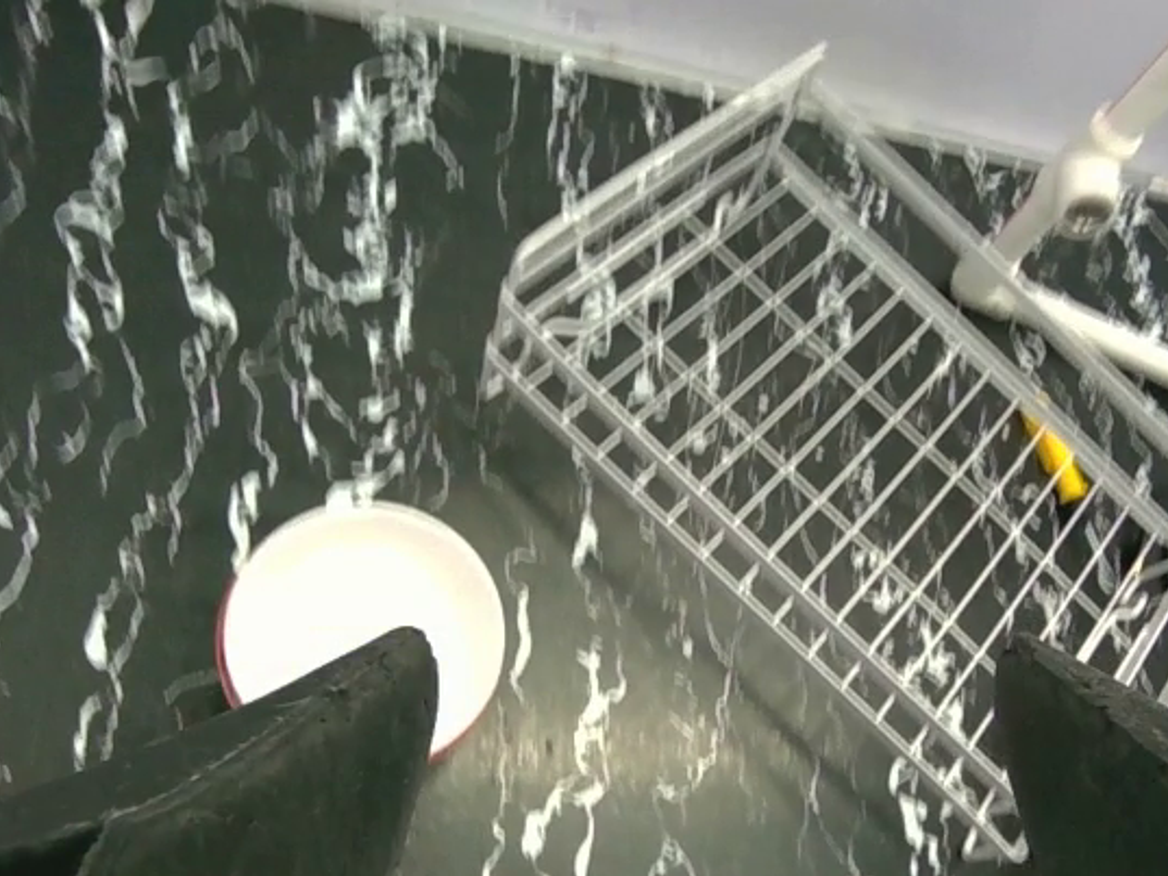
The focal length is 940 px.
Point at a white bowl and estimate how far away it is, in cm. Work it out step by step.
Position in the image: (362, 570)
Opposite edges: (232, 582), (503, 654)
Apparent size = sqrt((503 - 232)^2 + (654 - 582)^2) = 280 px
Actual size ≈ 11.2 cm
Distance = focal length * actual size / apparent size = 940 * 11.2 / 280 = 37.6 cm
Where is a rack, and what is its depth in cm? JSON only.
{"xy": [734, 348], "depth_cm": 62.0}
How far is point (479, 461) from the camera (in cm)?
53.2
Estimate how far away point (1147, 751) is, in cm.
9.5
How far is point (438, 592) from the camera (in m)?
0.412
